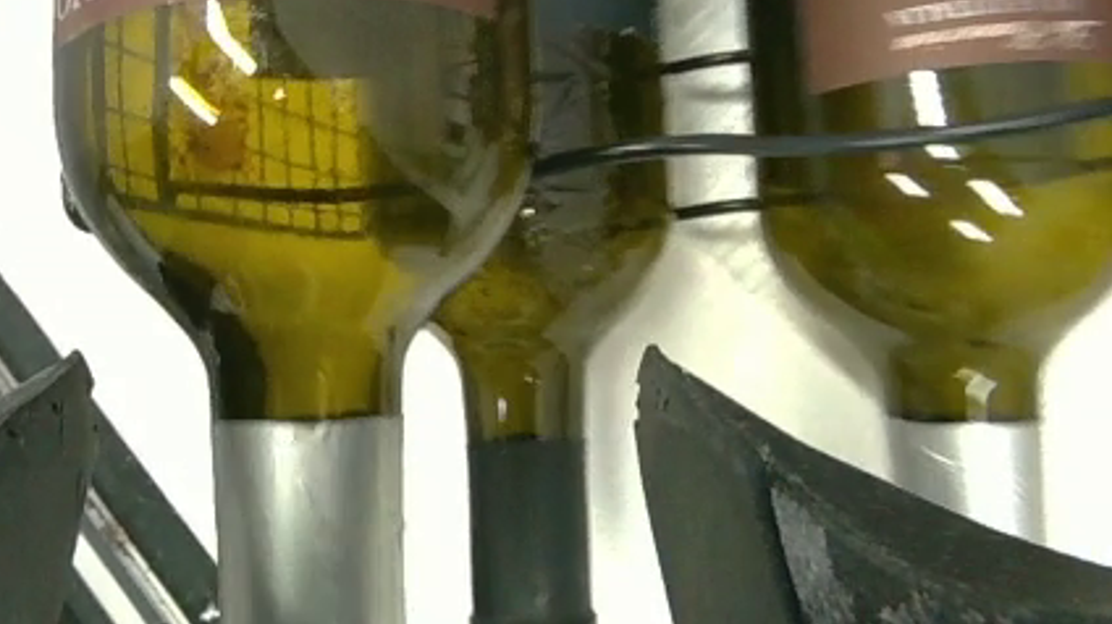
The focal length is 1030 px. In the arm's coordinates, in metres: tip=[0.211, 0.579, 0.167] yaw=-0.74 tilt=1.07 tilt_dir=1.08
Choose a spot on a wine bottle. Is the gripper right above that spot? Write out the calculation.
Wine bottle: pixel (955, 253)
Spot straight below the gripper: (363, 393)
Offset right in the picture ≈ 0.083 m
Offset up in the picture ≈ 0.025 m
Picture right, in the arm's axes = (cos(yaw), sin(yaw)) = (cos(-0.74), sin(-0.74)) = (0.738, -0.674)
Picture up, in the arm's axes = (-sin(yaw), cos(yaw)) = (0.674, 0.738)
Move = offset right × picture right + offset up × picture up = 0.083 × (0.738, -0.674) + 0.025 × (0.674, 0.738) = (0.078, -0.037) m
New position = tip + move = (0.211, 0.579) + (0.078, -0.037) = (0.289, 0.542) m
Length of the move = √(0.078² + (-0.037)²) = 0.086 m
Lined up (within 0.02 m)? 0.086 ≥ 0.02, so no
